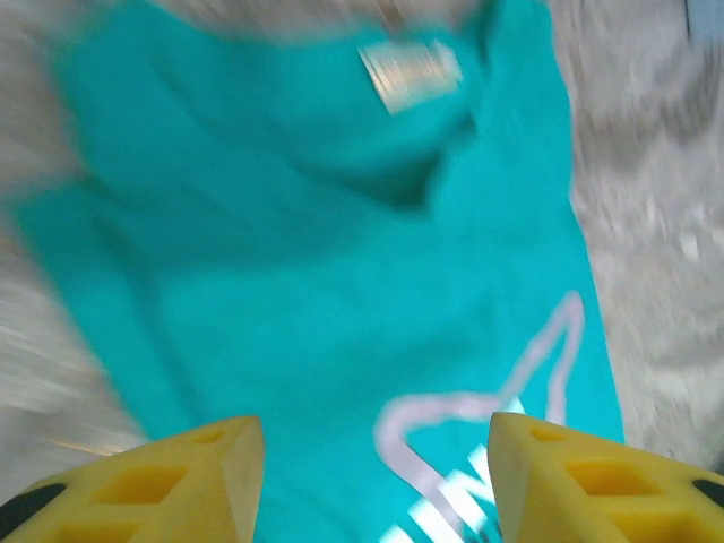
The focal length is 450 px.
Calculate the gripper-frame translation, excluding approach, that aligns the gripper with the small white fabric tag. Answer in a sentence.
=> It needs 1.7 centimeters to the right and 6.6 centimeters up.
